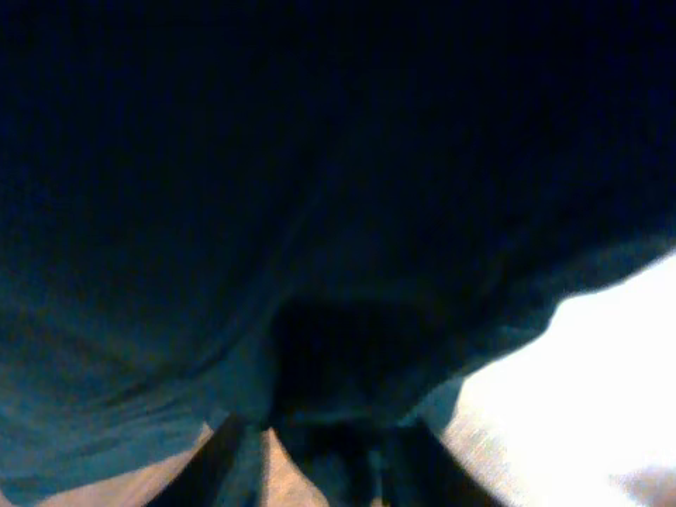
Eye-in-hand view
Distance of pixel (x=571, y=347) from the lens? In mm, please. Around 361 mm.
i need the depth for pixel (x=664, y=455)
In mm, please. Around 343 mm.
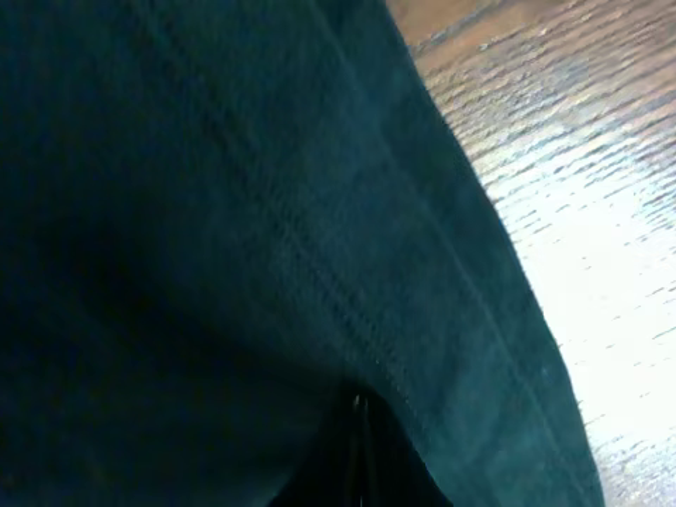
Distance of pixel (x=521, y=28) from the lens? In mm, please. Around 78 mm.
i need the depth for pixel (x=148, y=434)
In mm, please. Around 92 mm.
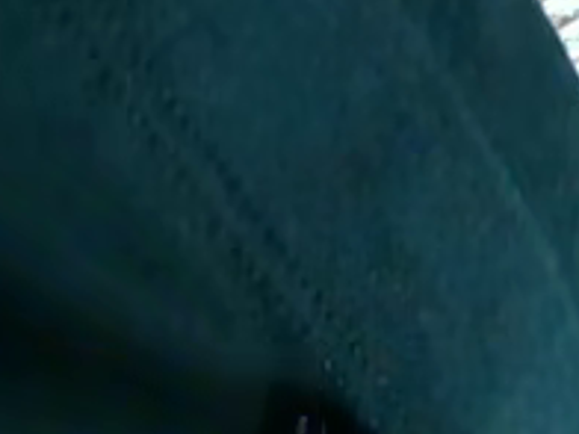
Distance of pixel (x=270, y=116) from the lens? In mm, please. Around 87 mm.
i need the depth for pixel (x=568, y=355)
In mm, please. Around 102 mm.
